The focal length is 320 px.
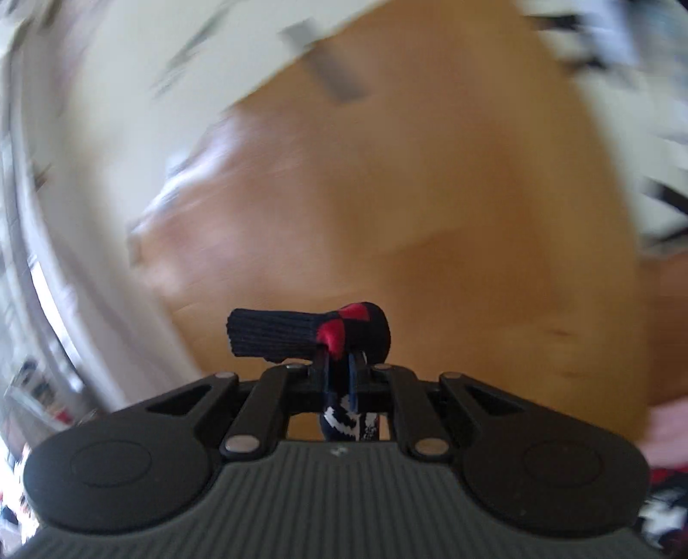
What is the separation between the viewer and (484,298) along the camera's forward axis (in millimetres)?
287

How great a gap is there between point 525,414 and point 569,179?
0.755 ft

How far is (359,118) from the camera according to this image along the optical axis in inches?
11.57

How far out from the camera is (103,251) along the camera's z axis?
754mm

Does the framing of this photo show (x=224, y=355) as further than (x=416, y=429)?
Yes

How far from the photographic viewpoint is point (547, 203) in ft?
0.734

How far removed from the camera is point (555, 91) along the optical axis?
18.5 cm

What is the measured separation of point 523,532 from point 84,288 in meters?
1.050

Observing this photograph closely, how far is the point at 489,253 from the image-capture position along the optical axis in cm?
27.1

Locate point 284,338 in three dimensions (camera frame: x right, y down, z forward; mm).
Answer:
(-27, 24, 140)

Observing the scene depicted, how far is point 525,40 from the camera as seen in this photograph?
18.0 cm

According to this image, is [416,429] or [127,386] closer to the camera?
[416,429]

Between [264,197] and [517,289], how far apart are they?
0.317 m

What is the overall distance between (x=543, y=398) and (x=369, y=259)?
243mm

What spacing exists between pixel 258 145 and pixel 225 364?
442mm

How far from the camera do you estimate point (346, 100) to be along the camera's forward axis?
11.55 inches

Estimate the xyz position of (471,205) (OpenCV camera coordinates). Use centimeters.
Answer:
(11.2, -6.9, 26.6)

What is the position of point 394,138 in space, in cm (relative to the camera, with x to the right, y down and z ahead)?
(4.7, -13.8, 28.4)

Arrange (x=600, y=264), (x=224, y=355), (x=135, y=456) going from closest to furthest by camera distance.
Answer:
(x=135, y=456) < (x=600, y=264) < (x=224, y=355)

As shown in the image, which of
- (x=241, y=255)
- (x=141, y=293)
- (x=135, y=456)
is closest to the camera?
(x=135, y=456)

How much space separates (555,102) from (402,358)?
0.315m

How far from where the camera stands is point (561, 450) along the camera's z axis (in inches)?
1.91

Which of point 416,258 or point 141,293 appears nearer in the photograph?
point 416,258
